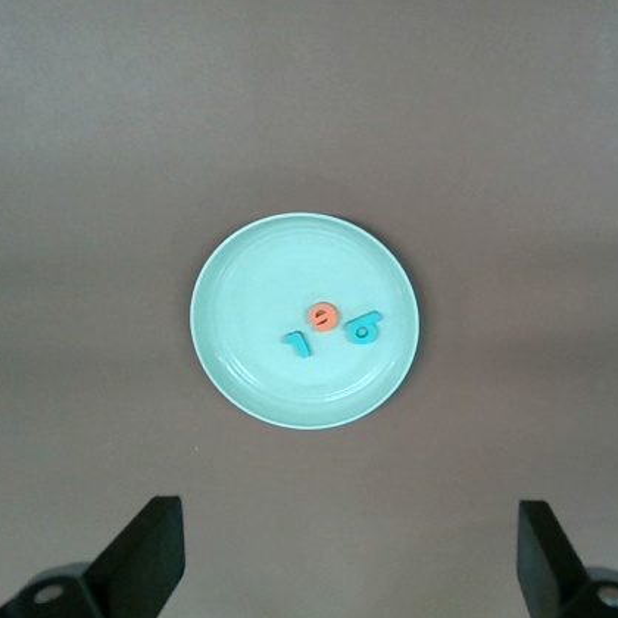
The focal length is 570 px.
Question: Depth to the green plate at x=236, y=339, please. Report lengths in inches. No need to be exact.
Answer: around 20 in

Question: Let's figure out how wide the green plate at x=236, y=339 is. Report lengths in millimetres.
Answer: around 200 mm

